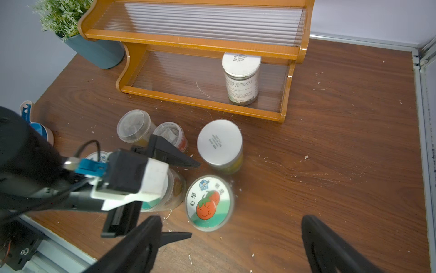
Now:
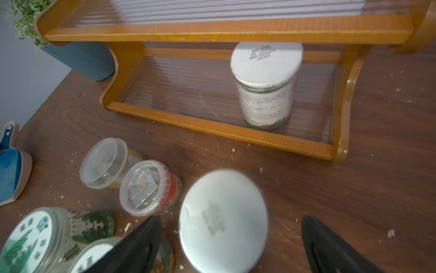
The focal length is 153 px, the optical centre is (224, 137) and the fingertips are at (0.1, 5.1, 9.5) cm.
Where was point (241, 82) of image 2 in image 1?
[228, 73]
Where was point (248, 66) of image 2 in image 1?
[232, 64]
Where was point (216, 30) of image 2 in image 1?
[216, 45]
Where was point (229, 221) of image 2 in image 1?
[223, 142]
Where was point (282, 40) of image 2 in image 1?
[248, 54]
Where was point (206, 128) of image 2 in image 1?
[204, 104]
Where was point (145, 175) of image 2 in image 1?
[167, 131]
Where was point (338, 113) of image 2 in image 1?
[284, 95]
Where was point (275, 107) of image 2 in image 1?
[247, 89]
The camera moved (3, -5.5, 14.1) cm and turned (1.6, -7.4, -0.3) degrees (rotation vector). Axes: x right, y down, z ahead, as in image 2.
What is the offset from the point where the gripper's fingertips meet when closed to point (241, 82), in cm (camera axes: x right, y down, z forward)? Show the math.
Match in image 1: (228, 73)
Lens distortion: small
Without the rotation = (228, 73) rotated by (-1.6, 7.4, 0.3) degrees = (248, 77)
Shift in x = 248 - 241 = 7 px, too small to triangulate
Depth by eye ≈ 17.9 cm
Right of the camera ≈ 2.0 cm
Down from the camera ≈ -6.0 cm
From the fingertips = (right, down, depth) - fingertips = (2.0, -6.0, 17.9) - (0.1, 5.1, 9.5) = (1.9, -11.1, 8.4) cm
If I closed now, would that point be between the fingertips? no
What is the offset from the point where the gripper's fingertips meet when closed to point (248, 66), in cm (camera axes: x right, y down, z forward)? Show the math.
Match in image 1: (232, 64)
Lens distortion: small
Without the rotation = (232, 64) rotated by (-1.6, 7.4, 0.3) degrees = (252, 68)
Shift in x = 252 - 248 = 4 px, too small to triangulate
Depth by eye ≈ 18.5 cm
Right of the camera ≈ 2.9 cm
Down from the camera ≈ -8.0 cm
From the fingertips = (right, down, depth) - fingertips = (2.9, -8.0, 18.5) - (0.1, 5.1, 9.5) = (2.8, -13.1, 9.0) cm
If I closed now, would that point be between the fingertips? no
